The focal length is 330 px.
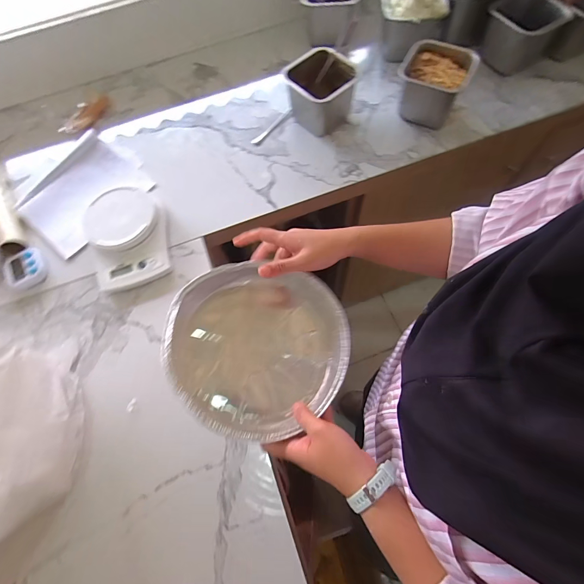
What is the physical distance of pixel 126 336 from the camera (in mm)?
524

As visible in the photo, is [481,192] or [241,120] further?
[481,192]

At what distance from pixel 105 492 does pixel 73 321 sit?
0.884 feet

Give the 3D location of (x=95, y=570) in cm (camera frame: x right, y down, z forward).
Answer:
(-24.7, 35.1, 40.9)

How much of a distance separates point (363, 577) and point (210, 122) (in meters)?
1.08

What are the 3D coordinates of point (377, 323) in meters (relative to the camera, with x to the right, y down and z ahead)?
(0.340, 0.126, 1.290)

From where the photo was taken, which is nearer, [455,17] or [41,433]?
[41,433]

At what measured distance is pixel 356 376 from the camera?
1.23m

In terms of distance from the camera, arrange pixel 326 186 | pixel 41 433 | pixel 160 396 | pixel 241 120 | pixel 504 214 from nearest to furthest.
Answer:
pixel 504 214 → pixel 41 433 → pixel 160 396 → pixel 326 186 → pixel 241 120

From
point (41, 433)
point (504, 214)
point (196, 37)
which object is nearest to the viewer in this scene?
point (504, 214)

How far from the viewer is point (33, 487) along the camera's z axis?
1.232ft

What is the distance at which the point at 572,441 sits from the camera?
0.14 m

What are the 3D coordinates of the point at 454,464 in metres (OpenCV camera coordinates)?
(0.097, 0.103, 0.195)

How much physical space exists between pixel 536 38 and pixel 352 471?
800mm

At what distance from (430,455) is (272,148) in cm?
60.0

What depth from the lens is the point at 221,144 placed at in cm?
66.2

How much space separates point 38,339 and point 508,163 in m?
1.00

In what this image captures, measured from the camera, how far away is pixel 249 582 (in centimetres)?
39.6

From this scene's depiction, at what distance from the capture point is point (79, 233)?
0.59 m

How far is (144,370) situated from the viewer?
50.4 cm

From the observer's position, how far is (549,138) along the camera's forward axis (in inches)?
27.48

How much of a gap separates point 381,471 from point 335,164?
1.690 ft

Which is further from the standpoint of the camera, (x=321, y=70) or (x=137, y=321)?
(x=321, y=70)
